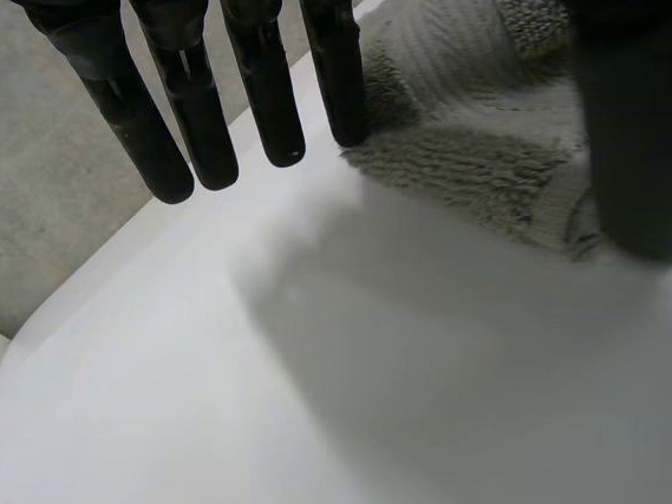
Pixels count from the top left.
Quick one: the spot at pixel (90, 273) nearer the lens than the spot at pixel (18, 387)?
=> no
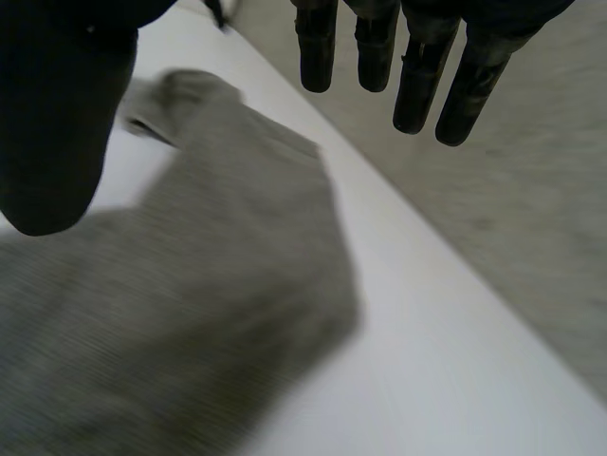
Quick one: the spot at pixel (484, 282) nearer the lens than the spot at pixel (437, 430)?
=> no
